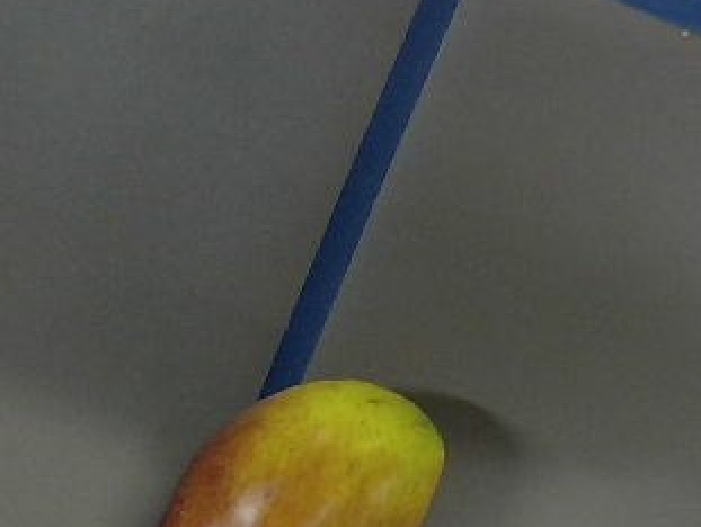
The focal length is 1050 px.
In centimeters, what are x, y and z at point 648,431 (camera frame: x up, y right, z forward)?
(-4.6, 8.2, 27.9)

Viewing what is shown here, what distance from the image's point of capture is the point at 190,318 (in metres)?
0.303

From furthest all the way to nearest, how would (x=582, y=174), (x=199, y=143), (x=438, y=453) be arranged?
(x=199, y=143) → (x=582, y=174) → (x=438, y=453)

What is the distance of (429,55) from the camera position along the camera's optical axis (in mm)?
285

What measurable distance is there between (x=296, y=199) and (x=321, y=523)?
0.308ft

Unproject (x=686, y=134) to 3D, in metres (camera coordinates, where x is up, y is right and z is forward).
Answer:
(0.034, 0.088, 0.273)

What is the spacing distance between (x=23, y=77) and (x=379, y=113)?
10.2 centimetres

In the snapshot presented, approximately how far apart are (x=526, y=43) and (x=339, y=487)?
0.414ft

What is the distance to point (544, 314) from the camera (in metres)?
0.283

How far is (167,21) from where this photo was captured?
0.981ft

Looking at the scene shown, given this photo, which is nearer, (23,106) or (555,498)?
(555,498)

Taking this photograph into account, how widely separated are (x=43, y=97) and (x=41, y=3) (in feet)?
0.084

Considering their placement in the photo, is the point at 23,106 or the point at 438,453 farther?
the point at 23,106

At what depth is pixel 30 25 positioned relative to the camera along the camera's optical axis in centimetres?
30.7

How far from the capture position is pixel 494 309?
0.937 ft

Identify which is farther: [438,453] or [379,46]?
[379,46]

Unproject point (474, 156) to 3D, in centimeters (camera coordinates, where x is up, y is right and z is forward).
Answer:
(2.9, 3.4, 28.4)

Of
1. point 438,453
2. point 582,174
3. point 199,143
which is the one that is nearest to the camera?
point 438,453

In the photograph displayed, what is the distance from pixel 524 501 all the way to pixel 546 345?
0.147 ft

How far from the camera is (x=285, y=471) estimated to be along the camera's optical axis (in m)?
0.248

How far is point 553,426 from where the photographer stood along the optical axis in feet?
0.932

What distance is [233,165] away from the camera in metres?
0.298

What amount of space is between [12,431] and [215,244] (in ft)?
0.277
